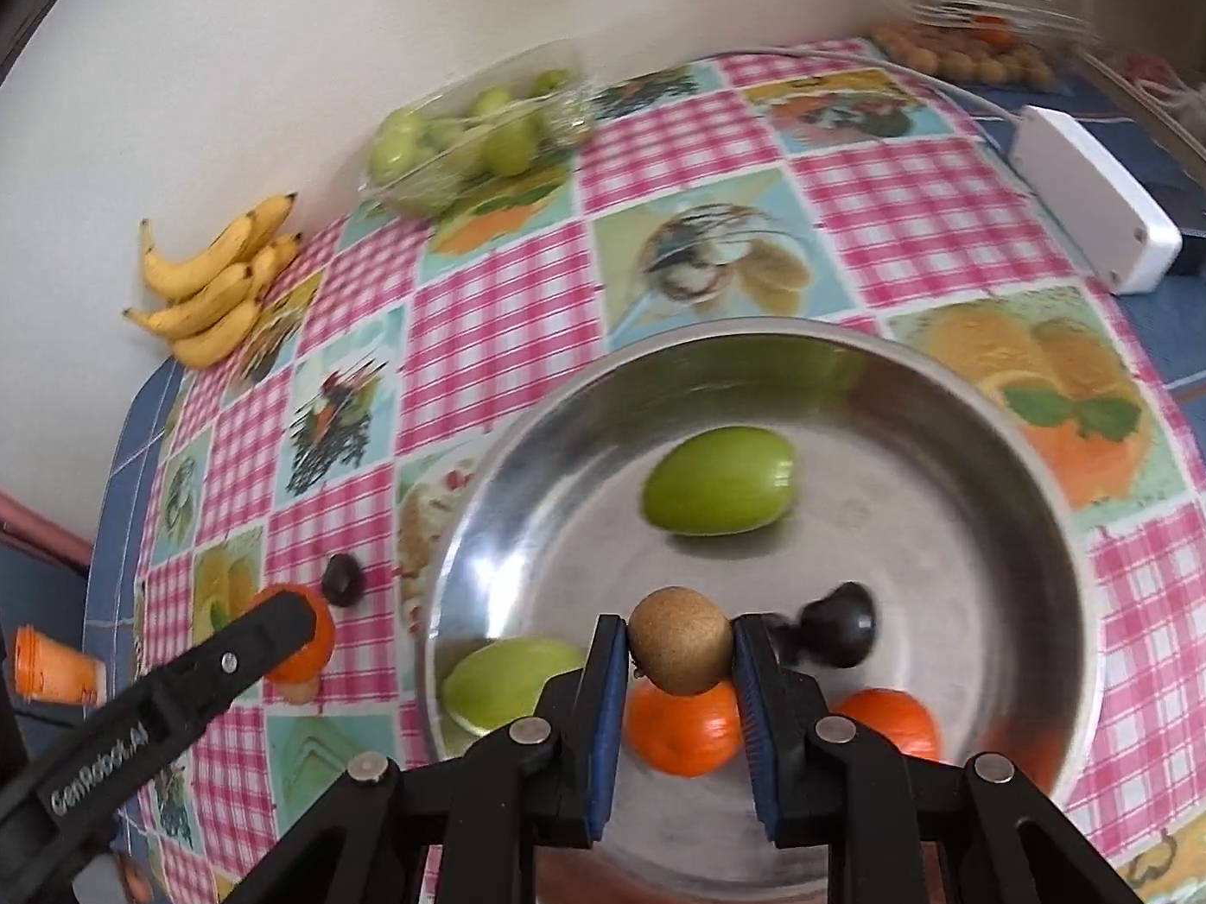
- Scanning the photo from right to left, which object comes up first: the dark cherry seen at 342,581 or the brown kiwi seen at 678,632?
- the brown kiwi
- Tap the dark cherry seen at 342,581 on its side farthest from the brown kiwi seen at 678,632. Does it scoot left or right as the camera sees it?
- right
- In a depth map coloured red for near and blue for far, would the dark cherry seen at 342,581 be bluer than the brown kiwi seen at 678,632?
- yes
